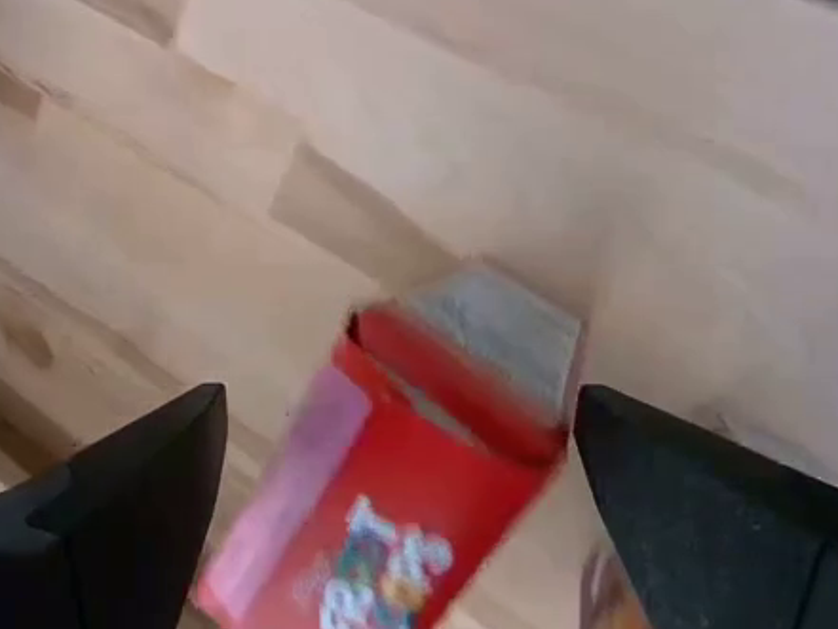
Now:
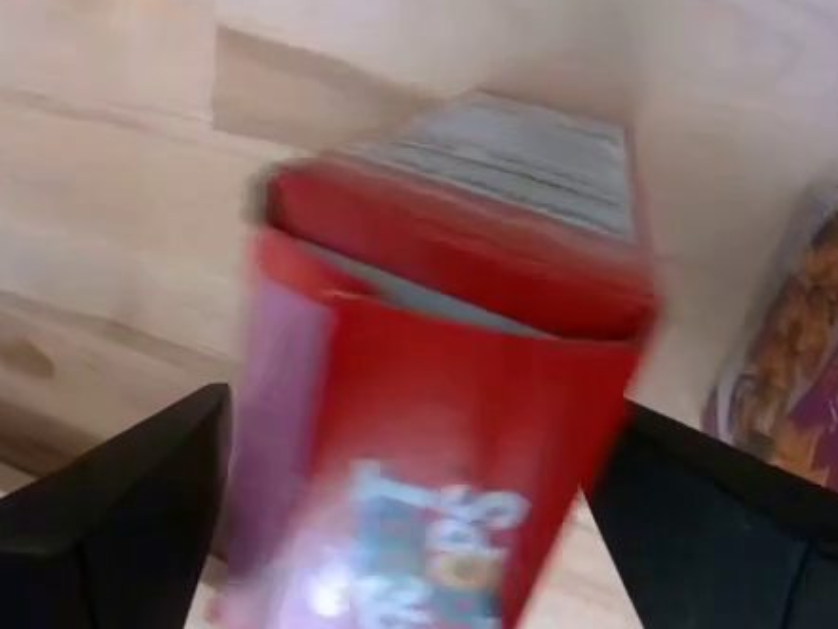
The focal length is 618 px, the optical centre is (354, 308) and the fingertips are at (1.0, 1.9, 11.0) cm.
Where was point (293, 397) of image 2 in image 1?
[327, 450]
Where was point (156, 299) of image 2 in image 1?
[167, 331]
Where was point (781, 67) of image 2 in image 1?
[702, 313]
